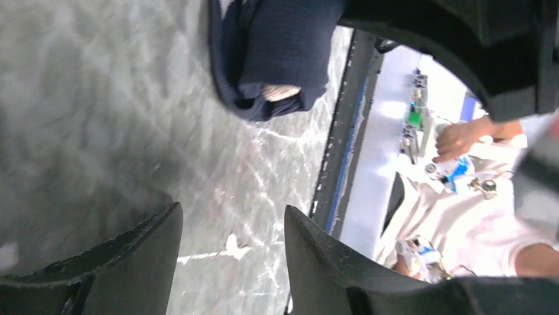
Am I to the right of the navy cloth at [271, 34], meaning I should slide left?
Nope

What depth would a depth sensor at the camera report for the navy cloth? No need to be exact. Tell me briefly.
Approximately 5 inches.

